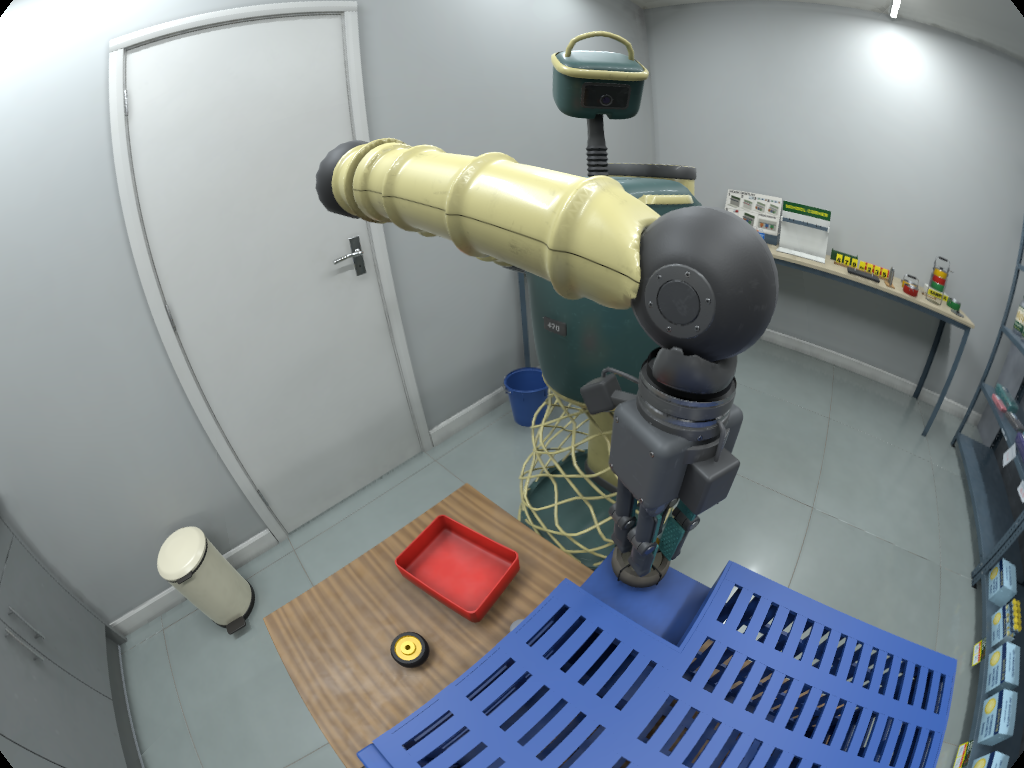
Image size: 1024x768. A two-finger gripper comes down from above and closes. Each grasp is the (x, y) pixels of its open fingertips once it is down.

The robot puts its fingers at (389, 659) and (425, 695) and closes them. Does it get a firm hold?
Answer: No

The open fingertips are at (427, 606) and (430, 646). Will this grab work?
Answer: No

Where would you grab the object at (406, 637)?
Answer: [[393, 667], [430, 636]]

